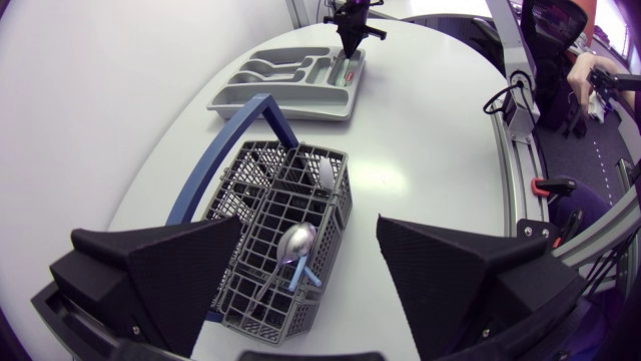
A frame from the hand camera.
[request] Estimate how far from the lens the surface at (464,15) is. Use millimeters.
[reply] 738mm
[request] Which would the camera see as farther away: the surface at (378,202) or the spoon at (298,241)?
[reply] the surface at (378,202)
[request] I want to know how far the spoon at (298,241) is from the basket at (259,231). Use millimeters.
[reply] 57mm
